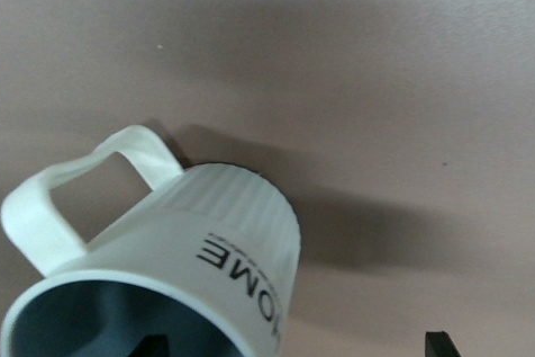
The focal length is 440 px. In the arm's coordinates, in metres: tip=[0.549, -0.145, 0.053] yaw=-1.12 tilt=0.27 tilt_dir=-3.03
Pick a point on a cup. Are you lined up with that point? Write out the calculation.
Cup: at (196, 266)
Going straight down, the gripper lands at: (315, 254)
Offset right in the image ≈ -0.027 m
Offset up in the image ≈ 0.042 m, after correcting for the viewing angle (in raw pixels, the point is below the landing spot)
Image right, in the arm's axes = (cos(yaw), sin(yaw)) = (cos(-1.12), sin(-1.12)) = (0.436, -0.900)
Image up, in the arm's axes = (-sin(yaw), cos(yaw)) = (0.900, 0.436)
Move = offset right * image right + offset up * image up = -0.027 * (0.436, -0.900) + 0.042 * (0.900, 0.436) = (0.026, 0.043) m
Target = tip + move = (0.549, -0.145) + (0.026, 0.043) = (0.575, -0.102) m
Distance to move = sqrt(0.026^2 + 0.043^2) = 0.050 m
Lined up (within 0.02 m)? 0.050 >= 0.02, so no
